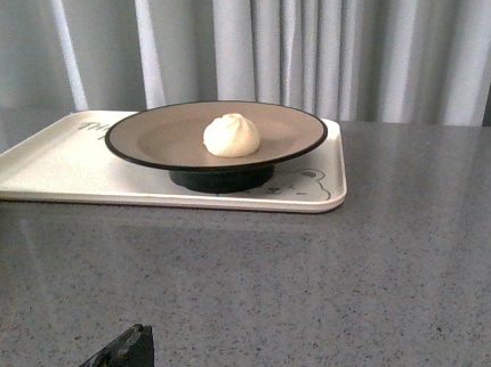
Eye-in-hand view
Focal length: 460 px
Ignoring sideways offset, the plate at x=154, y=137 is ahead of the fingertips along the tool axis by 40.3 centimeters.
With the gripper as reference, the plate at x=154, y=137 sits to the left.
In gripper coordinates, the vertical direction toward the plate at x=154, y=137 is down.
